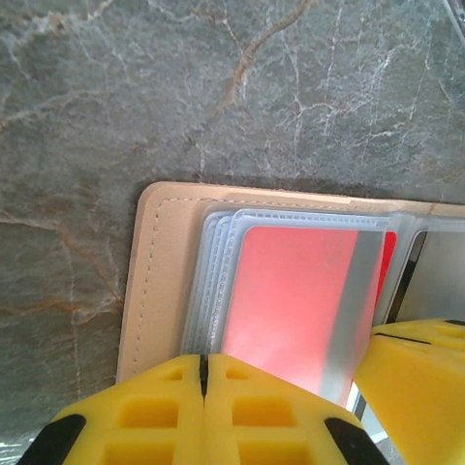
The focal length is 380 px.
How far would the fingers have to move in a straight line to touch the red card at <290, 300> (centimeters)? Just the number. 2.9
